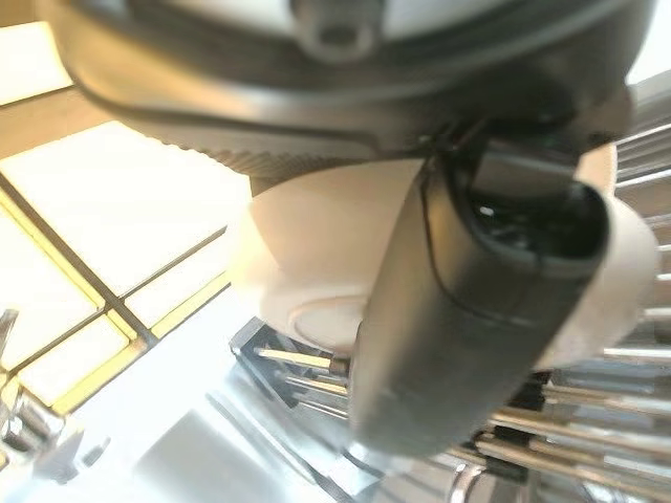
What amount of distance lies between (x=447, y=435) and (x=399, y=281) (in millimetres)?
57

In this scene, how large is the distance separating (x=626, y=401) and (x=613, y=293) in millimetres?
79

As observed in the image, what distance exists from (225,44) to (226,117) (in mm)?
12

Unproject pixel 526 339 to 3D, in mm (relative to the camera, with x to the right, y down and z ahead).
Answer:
(35, 15, 64)

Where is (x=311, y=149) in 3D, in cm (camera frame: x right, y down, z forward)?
(-0.8, -2.4, 6.6)

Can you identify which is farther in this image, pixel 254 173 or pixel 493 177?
pixel 254 173

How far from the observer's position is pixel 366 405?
3.97 inches

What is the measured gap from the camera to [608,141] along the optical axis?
0.200ft

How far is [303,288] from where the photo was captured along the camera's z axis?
0.100 metres

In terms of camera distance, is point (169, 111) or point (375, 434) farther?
point (375, 434)

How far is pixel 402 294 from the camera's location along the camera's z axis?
7.4cm

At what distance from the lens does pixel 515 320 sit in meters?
0.061

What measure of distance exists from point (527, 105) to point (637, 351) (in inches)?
6.42

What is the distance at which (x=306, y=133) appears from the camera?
0.061 meters

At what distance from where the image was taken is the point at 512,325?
0.062m

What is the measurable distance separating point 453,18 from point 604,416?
0.169 m

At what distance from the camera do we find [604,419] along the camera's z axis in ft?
0.460

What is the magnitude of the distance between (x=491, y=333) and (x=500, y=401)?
31 millimetres

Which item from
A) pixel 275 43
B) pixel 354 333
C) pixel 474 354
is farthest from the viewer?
pixel 354 333

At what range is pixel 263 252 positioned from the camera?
0.323ft

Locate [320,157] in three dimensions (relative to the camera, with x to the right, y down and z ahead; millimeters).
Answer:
(-7, -25, 72)

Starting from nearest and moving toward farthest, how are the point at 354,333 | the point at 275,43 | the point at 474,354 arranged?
the point at 275,43 → the point at 474,354 → the point at 354,333
